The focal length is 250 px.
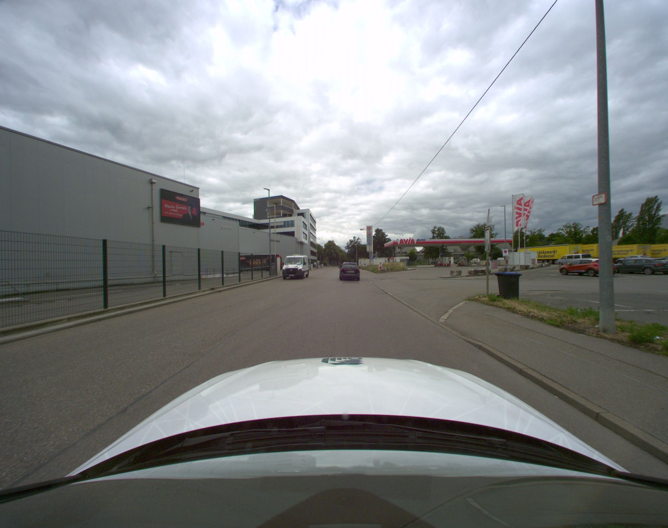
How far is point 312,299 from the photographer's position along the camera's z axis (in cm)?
1071

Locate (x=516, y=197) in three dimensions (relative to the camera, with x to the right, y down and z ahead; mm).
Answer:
(23935, -8617, 33705)

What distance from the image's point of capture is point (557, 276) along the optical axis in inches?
909

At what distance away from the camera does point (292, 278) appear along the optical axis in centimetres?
2475

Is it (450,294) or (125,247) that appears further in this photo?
(125,247)

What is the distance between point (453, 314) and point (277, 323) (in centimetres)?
499

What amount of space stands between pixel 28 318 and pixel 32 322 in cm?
203

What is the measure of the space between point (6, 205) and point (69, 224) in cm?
277

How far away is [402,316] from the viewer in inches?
290

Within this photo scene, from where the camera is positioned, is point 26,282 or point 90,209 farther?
point 90,209

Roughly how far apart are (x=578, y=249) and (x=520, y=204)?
27872 mm

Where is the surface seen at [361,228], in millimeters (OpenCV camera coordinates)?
(4373, -6280, 46830)

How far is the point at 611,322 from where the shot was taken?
479 cm

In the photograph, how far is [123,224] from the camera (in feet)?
65.3

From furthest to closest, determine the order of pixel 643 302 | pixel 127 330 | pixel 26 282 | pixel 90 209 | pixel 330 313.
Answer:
pixel 90 209 → pixel 26 282 → pixel 643 302 → pixel 330 313 → pixel 127 330

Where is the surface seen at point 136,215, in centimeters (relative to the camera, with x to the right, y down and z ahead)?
(-1680, -386, 2080)

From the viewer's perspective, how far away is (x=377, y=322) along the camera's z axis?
660 centimetres

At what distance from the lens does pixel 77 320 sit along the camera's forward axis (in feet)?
21.6

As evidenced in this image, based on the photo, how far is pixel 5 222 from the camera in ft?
47.5

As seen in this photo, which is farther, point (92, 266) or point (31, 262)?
point (92, 266)

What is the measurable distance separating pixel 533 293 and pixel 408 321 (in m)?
8.20

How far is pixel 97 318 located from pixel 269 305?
4.64 metres

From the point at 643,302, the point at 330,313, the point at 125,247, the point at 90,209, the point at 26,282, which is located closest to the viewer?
the point at 330,313
